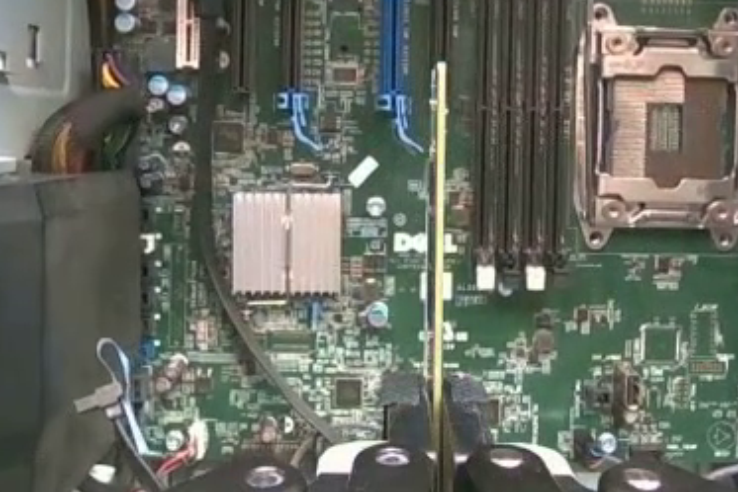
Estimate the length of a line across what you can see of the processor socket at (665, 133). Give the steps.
Physical size ≈ 8.3 cm
Edges: (665, 28), (665, 228)
Size in pixels = 228 - 28 = 200 px
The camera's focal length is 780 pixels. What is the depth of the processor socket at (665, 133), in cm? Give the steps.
Depth = focal length · physical size / size in pixels = 780 · 8.3 / 200 = 32.4 cm
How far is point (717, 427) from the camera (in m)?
0.33
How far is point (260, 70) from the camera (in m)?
0.32
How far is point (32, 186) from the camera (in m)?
0.21
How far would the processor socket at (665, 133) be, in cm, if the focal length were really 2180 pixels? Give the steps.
Depth = focal length · physical size / size in pixels = 2180 · 8.3 / 200 = 90.5 cm
